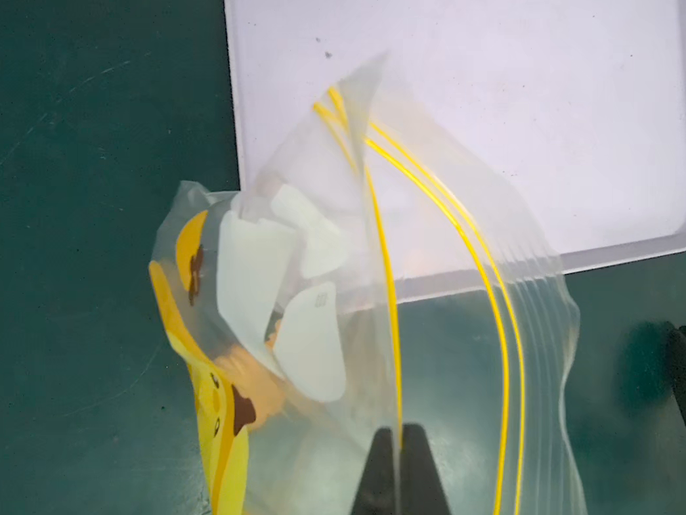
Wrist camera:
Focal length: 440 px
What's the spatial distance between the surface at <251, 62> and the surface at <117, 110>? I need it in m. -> 0.08 meters
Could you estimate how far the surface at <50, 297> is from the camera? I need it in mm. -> 253 millimeters
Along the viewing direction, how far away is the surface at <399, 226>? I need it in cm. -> 28 centimeters
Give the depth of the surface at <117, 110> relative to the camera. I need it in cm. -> 25 centimeters
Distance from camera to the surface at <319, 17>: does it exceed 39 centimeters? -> No
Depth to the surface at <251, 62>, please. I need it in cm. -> 26 centimeters
